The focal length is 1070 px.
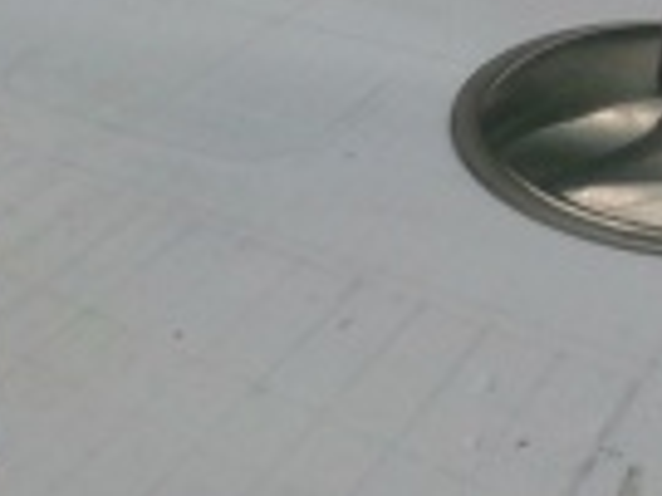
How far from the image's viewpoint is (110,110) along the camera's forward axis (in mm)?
387

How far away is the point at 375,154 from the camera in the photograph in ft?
1.16

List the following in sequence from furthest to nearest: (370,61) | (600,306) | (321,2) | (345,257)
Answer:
1. (321,2)
2. (370,61)
3. (345,257)
4. (600,306)

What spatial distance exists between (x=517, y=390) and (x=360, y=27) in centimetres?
21.6

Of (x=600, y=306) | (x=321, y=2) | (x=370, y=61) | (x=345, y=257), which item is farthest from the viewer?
(x=321, y=2)

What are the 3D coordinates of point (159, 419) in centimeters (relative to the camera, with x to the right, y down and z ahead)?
(-4.2, 4.2, 25.8)

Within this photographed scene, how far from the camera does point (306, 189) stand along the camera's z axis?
0.34 metres

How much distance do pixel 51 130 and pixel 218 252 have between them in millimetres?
105

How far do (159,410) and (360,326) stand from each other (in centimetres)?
5.8

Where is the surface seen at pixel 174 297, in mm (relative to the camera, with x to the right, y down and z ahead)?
(-44, 14, 297)

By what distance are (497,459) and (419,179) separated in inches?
4.66

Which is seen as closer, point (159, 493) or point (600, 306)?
point (159, 493)

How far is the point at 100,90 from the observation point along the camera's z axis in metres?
0.40

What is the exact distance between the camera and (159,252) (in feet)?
1.03

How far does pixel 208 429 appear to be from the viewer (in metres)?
0.25

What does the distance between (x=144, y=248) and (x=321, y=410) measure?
0.291 feet

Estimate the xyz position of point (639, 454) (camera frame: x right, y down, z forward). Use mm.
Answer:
(68, 46, 242)

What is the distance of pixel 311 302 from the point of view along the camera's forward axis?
29.1cm

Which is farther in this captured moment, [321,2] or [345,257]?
[321,2]

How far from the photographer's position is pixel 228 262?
1.011ft

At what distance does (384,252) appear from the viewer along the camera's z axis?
30.7cm

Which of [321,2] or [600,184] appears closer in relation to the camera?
[600,184]

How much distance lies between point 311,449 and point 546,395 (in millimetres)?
58
